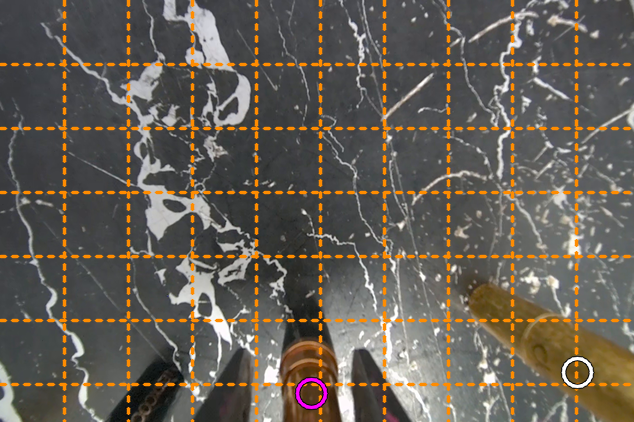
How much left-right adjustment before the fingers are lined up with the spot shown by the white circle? 75 millimetres right, approximately.
